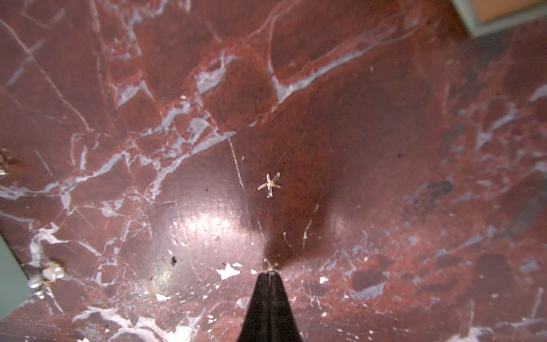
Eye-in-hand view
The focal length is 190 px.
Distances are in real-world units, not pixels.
Prompt: How far off is the spot at (424, 100) from the spot at (483, 268)?
Response: approx. 8.4 cm

Prompt: How much farther from the camera is the spot at (46, 214) than the spot at (424, 100)?
Response: approx. 3.6 cm

Prompt: Estimate how far from the lens the spot at (120, 142) is.
Response: approx. 8.7 cm

Prompt: How far away does the spot at (430, 119) sit from the point where this was shot?
Response: approx. 7.2 cm

Prompt: What distance separates the spot at (430, 119) from the spot at (120, 142)?
Response: approx. 12.8 cm

Prompt: In this picture, how far from the camera is the spot at (446, 198)?
Response: approx. 8.2 cm

Prompt: How far off is the spot at (323, 253) from whoever took this picture?
Response: approx. 9.7 cm

Prompt: The spot at (483, 268) — depth?
Response: approx. 9.1 cm

